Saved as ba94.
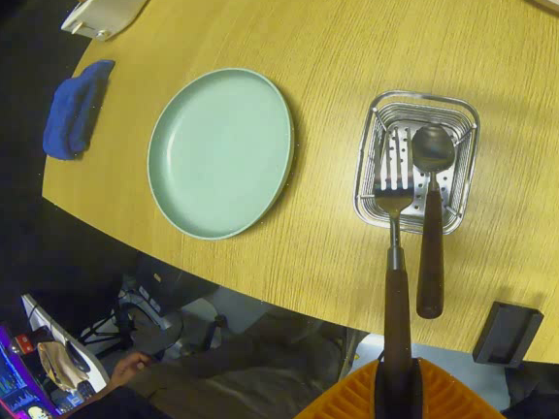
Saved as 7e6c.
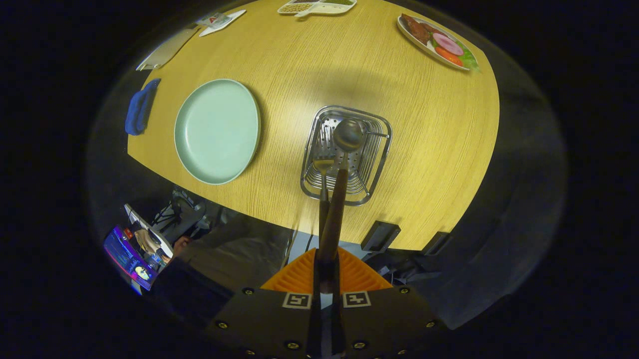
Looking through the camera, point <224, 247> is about 405 mm away.
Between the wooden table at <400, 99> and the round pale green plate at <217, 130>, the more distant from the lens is the round pale green plate.
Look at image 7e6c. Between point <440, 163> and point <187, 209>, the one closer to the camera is point <440, 163>.
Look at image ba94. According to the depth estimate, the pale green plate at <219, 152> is 376 mm from the camera.
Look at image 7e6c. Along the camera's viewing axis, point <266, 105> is 224 mm out.
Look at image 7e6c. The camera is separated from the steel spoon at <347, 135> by 228 mm.
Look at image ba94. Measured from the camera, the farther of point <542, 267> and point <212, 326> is point <212, 326>.
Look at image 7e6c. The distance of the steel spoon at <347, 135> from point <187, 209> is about 1459 mm.
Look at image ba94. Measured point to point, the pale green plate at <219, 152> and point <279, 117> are 88 mm apart.
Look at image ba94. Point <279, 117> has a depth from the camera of 336 mm.
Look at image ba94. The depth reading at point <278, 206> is 353 mm.
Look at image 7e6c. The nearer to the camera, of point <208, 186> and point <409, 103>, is point <409, 103>.
